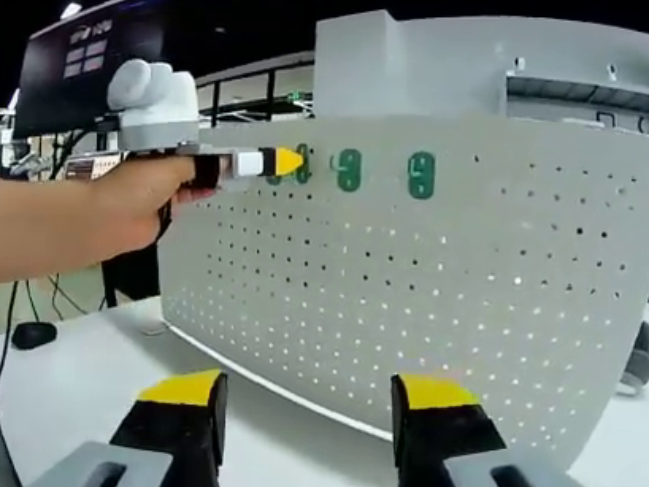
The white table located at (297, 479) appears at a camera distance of 29.5 cm.
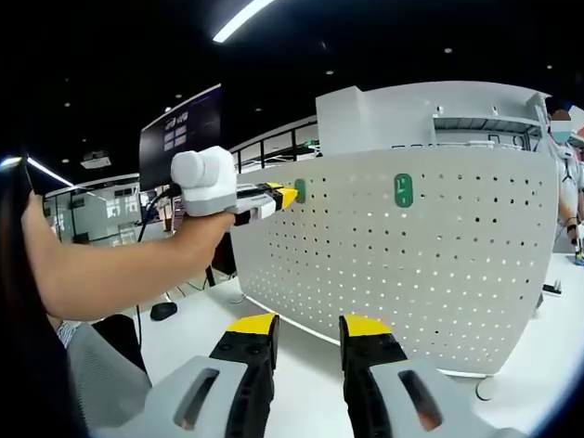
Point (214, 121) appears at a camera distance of 61.9 cm.
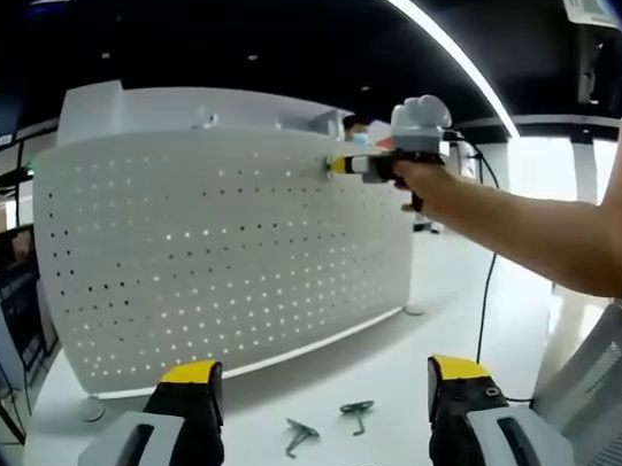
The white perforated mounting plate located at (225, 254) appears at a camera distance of 32.2 cm.
